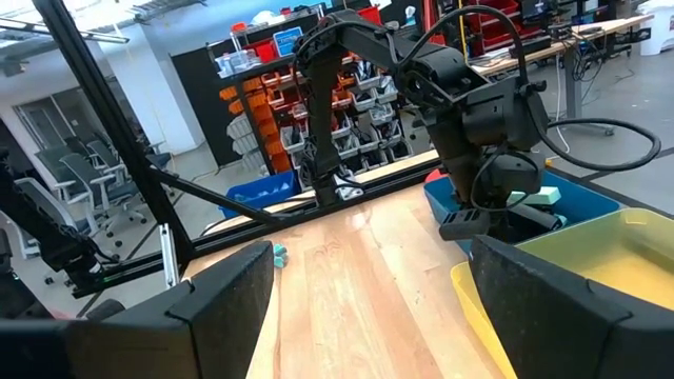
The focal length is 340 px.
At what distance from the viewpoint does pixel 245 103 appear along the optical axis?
2684 millimetres

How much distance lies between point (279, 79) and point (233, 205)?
196.5 cm

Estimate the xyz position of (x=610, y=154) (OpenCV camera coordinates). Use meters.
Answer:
(1.965, -0.270, 2.424)

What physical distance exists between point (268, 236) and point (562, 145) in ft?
9.34

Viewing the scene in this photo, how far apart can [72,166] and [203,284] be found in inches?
181.48

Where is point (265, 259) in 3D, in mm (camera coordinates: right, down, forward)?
(-20, 19, 94)

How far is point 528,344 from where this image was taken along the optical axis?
7.8cm

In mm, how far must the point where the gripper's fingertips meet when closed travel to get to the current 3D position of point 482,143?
321

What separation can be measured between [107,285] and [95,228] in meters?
3.40

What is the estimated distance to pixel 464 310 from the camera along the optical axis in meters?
0.41

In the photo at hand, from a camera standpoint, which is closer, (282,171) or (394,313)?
(394,313)

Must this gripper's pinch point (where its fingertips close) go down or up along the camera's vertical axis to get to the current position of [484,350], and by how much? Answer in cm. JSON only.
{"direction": "down", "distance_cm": 16.0}

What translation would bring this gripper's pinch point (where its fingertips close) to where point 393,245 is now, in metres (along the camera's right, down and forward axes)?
(0.092, 0.081, 0.515)

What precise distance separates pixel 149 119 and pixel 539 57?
4934 millimetres

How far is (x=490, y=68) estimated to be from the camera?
2.40 m

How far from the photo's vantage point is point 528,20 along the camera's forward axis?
12.274ft

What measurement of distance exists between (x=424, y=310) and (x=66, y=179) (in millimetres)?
4630

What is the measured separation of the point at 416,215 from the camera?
2.289 feet

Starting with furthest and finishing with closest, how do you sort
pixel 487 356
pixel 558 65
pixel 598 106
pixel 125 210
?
pixel 125 210
pixel 598 106
pixel 558 65
pixel 487 356

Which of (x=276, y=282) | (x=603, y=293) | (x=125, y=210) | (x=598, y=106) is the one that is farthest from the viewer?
(x=125, y=210)

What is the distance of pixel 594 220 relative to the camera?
1.389 ft

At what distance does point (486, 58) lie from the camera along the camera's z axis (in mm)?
2667

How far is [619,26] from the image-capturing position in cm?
242.3

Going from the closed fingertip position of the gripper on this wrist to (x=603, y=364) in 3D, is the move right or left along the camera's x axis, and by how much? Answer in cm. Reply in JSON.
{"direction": "right", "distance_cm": 3.6}

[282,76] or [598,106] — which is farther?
[598,106]

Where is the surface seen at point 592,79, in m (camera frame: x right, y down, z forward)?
(2.827, -1.245, 3.732)

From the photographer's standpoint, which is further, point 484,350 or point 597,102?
point 597,102
